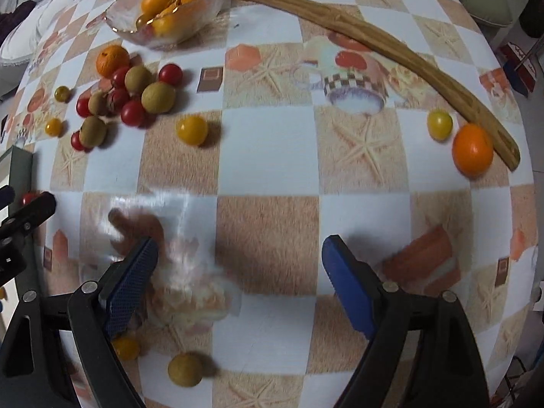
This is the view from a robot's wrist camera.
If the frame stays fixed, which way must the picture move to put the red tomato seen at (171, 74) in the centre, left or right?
right

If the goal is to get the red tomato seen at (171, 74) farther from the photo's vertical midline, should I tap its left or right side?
right

